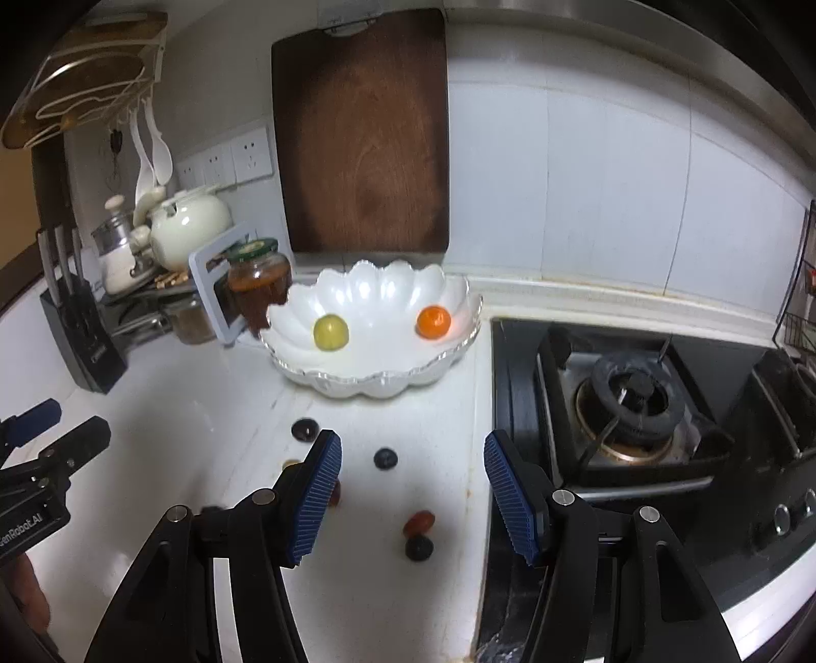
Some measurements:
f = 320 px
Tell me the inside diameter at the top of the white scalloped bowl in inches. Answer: 11 in
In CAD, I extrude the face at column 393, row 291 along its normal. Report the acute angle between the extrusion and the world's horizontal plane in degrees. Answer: 42 degrees
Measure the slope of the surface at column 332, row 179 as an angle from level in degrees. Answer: 89 degrees
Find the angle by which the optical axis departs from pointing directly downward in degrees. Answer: 56 degrees
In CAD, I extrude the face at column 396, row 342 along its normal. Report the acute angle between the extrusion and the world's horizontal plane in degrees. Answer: 89 degrees
